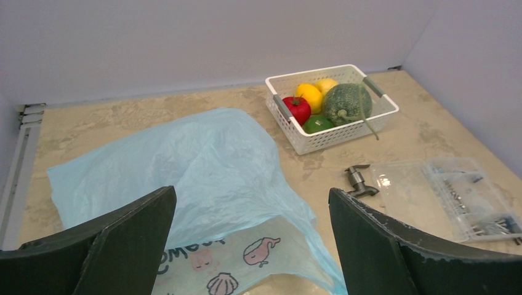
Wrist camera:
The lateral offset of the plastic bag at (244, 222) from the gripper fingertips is 18 mm left.
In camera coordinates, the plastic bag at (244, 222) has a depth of 334 mm.
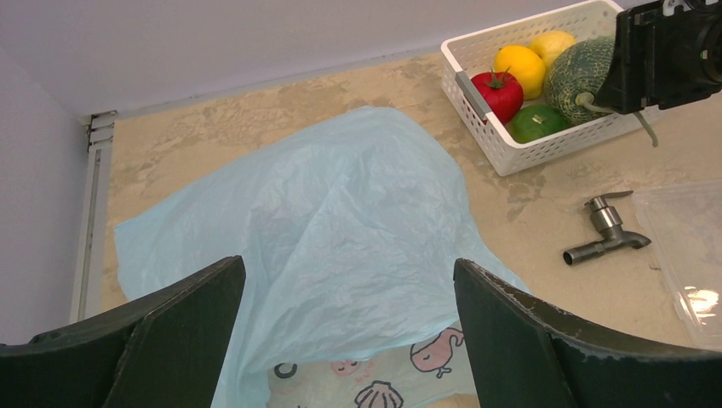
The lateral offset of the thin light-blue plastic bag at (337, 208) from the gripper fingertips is 15 mm left.
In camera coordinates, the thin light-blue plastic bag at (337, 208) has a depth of 290 mm.
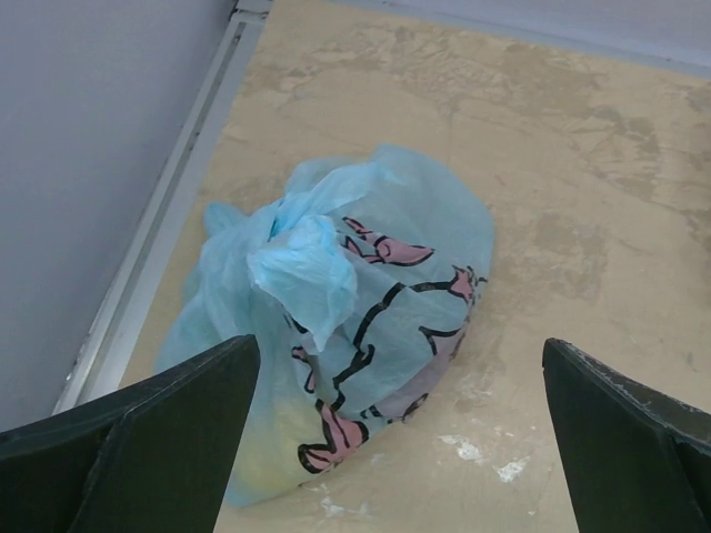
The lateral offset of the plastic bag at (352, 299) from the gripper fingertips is 28 mm left.
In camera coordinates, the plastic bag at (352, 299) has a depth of 242 mm.
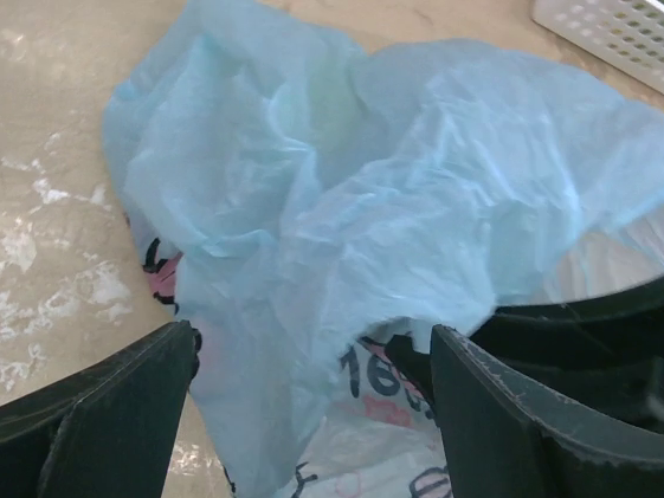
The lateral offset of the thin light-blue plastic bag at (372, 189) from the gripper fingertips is 23 mm right.
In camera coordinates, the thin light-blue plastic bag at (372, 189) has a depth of 209 mm.
